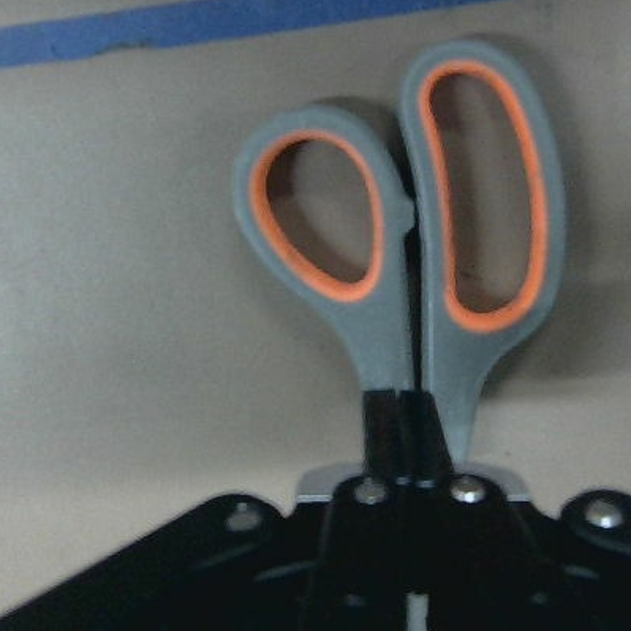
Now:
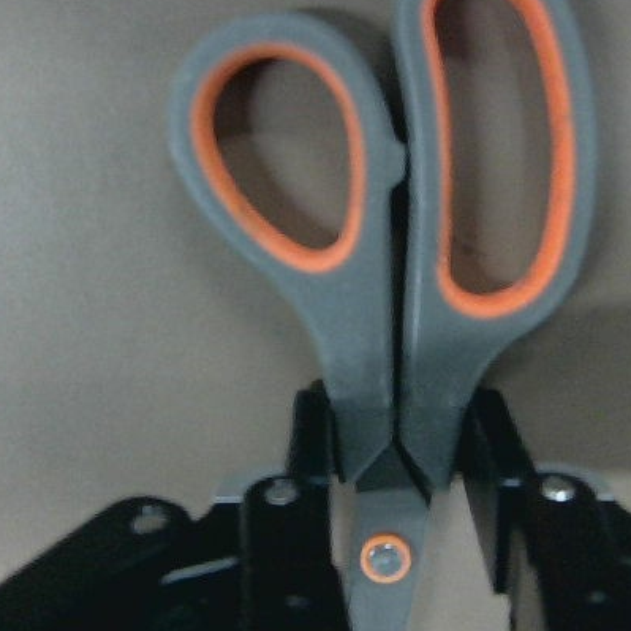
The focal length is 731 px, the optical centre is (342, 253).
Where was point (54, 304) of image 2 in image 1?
[148, 335]
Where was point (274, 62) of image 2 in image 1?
[309, 142]
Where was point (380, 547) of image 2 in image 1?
hidden
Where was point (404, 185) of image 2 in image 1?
[414, 231]
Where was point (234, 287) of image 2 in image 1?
[286, 314]
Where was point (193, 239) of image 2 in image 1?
[252, 279]
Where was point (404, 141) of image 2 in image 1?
[412, 197]
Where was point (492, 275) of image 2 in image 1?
[488, 295]
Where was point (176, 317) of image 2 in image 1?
[242, 340]
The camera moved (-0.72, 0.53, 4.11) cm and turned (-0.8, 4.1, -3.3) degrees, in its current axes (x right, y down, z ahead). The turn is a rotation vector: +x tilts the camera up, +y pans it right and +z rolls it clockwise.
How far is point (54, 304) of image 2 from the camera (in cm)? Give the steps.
Same point in image 1: (148, 335)
Lens distortion: small
With the camera's turn undone = (148, 335) rotated by (0.8, -4.1, 3.3) degrees = (87, 313)
Disparity in x = 87 − 54 = 33 px
Pixels from centre = 87 − 342 = -255 px
Depth = (focal length × move right − pixels from centre × move ahead) ÷ disparity = (731 × (-0.72) − (-255) × 4.11) ÷ 33 = (-526.32 − (-1048.05)) ÷ 33 = 521.73 ÷ 33 = 15.8 cm
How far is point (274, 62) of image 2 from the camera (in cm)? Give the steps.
Same point in image 1: (309, 142)
Lens distortion: small
With the camera's turn undone = (309, 142) rotated by (0.8, -4.1, 3.3) degrees = (263, 128)
Disparity in y = 128 − 62 = 66 px
Pixels from centre = 128 − 253 = -125 px
Depth = (focal length × move down − pixels from centre × move ahead) ÷ disparity = (731 × 0.53 − (-125) × 4.11) ÷ 66 = (387.43 − (-513.75)) ÷ 66 = 901.18 ÷ 66 = 13.7 cm
